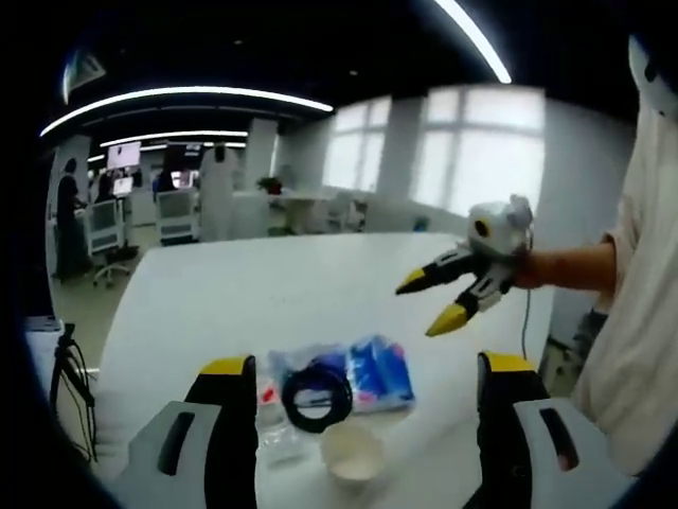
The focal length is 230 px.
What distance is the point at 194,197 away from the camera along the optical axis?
73.16 inches

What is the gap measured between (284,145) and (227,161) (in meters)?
3.833

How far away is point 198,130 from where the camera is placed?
3.663m

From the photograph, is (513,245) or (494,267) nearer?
(513,245)

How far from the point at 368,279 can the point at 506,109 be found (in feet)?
8.671

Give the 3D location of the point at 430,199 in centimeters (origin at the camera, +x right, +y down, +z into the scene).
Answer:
(87.7, -79.5, 274.5)

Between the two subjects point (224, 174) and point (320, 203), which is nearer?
point (224, 174)

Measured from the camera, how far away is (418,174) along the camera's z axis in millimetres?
2825

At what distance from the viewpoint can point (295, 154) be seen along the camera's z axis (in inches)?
210.73

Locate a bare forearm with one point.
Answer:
(572, 265)

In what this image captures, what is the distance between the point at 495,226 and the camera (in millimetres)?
230

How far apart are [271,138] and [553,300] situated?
241.69 inches

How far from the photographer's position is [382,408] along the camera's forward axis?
0.294 meters

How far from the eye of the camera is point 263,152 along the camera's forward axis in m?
4.786

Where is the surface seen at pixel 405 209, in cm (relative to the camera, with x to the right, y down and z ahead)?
(59.6, -73.0, 306.7)

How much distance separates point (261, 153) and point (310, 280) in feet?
17.898

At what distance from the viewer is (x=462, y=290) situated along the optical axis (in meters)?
0.818

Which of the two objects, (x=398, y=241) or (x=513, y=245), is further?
(x=398, y=241)
